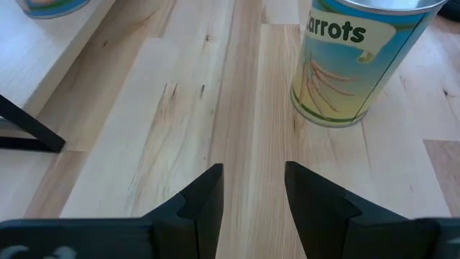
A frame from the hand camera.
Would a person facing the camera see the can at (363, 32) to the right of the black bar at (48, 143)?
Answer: no
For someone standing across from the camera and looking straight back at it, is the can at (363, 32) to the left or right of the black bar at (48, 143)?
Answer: left
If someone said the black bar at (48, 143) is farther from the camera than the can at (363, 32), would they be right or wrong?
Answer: right
